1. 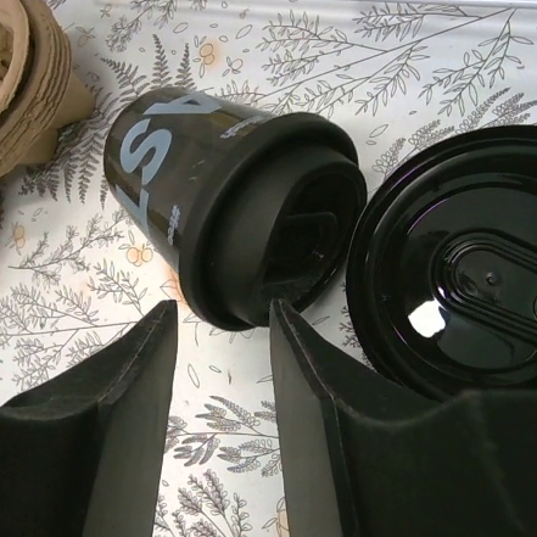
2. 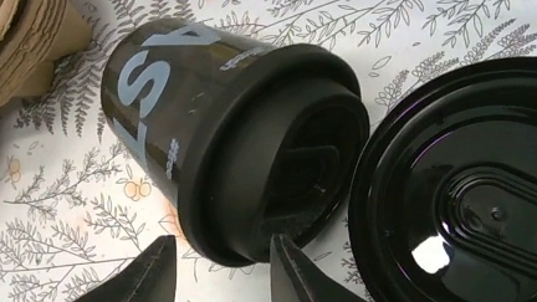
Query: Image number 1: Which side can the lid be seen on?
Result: right
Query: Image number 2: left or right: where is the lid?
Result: right
